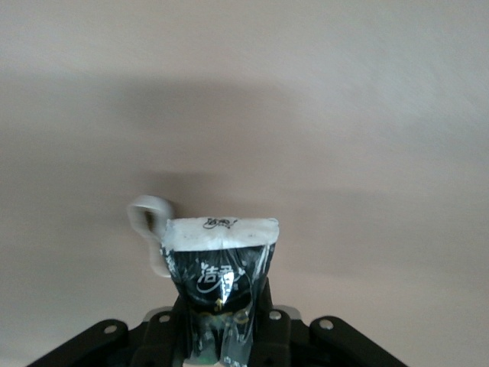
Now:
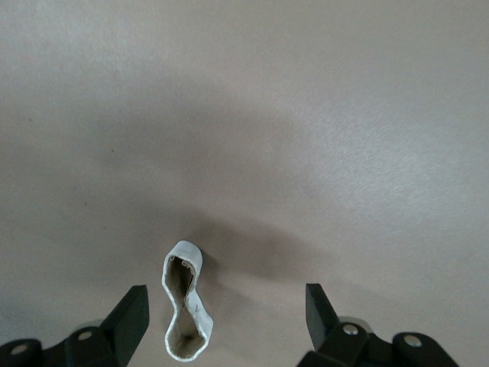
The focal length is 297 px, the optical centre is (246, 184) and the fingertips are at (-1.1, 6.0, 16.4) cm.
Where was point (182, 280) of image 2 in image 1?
[149, 221]
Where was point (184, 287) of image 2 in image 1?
[150, 226]
